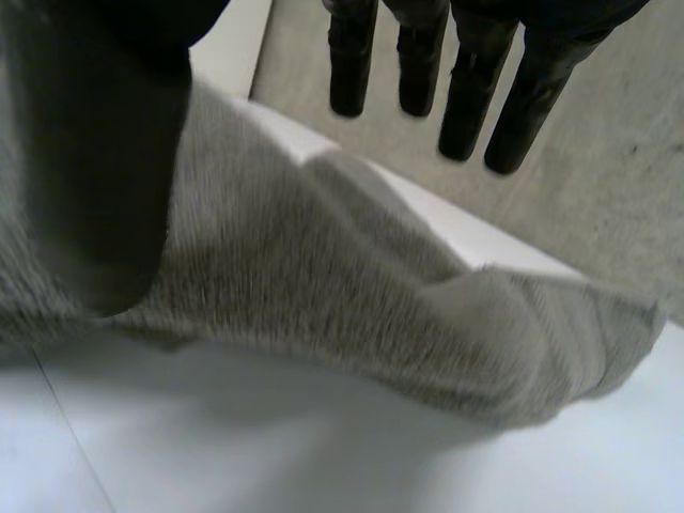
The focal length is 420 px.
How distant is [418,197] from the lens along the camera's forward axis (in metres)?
0.60

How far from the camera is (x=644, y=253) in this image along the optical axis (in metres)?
0.48

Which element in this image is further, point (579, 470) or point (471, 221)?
point (471, 221)

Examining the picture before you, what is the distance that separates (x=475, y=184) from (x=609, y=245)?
0.607 ft

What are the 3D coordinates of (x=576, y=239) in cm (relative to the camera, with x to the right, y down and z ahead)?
(29.6, -1.6, 52.0)

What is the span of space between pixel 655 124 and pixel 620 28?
11.6 cm

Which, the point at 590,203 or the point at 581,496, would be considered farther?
the point at 590,203

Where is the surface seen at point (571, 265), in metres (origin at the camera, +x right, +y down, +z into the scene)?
(0.293, 0.016, 0.526)

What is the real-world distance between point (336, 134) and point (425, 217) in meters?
0.30

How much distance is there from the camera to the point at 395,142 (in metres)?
0.67

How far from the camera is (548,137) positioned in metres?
0.53

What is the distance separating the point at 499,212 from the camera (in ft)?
1.90

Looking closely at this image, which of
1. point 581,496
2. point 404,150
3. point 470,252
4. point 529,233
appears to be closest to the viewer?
point 581,496

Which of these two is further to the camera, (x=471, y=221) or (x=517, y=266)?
(x=471, y=221)

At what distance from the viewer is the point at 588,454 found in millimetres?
224

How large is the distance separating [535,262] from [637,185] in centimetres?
13.9

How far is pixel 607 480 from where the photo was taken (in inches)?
8.32

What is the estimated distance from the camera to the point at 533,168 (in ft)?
1.78

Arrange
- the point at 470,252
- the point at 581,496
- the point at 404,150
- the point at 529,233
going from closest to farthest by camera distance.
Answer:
1. the point at 581,496
2. the point at 470,252
3. the point at 529,233
4. the point at 404,150

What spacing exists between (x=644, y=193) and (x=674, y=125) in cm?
7.5

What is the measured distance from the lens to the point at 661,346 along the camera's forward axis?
386 mm

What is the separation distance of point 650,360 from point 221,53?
0.79 meters

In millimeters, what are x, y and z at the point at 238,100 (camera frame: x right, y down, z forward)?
(-197, -302, 834)
